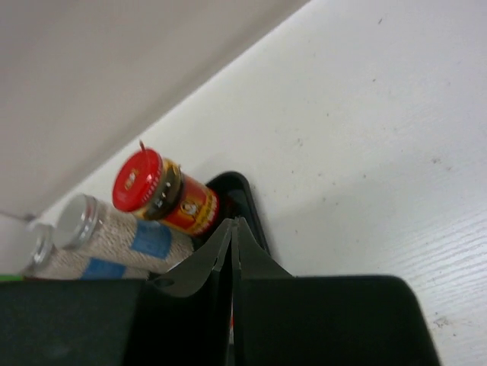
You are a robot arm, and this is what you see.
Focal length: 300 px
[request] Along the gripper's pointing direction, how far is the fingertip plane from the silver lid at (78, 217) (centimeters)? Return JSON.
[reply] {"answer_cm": 8.1}
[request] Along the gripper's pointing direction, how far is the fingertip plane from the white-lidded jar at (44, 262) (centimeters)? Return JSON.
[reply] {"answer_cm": 6.4}
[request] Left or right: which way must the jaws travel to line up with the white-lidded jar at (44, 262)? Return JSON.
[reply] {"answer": "left"}
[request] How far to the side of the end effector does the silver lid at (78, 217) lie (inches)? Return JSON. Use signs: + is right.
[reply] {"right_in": -6.1}
